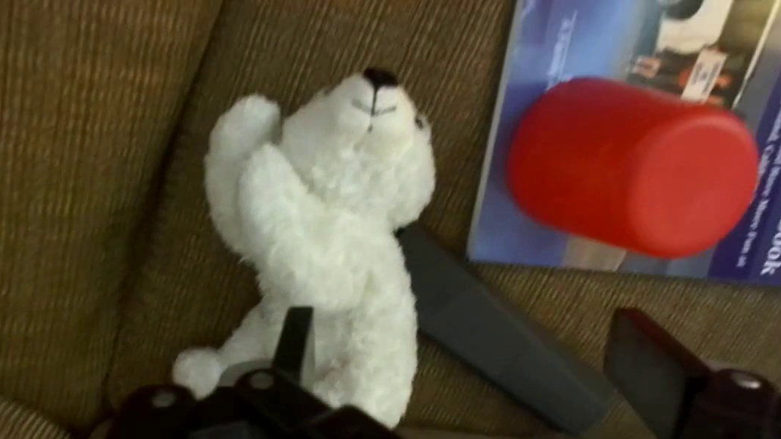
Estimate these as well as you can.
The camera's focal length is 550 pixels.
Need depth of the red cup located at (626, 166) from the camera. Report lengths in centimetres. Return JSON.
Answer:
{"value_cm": 20.1}
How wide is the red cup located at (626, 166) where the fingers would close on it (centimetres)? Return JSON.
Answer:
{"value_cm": 6.4}
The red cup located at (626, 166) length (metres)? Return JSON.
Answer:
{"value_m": 0.102}
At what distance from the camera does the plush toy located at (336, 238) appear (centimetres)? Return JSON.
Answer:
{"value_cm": 21.6}
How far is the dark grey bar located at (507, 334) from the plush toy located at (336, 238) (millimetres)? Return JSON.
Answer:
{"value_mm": 129}
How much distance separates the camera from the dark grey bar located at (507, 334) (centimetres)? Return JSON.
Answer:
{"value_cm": 29.5}
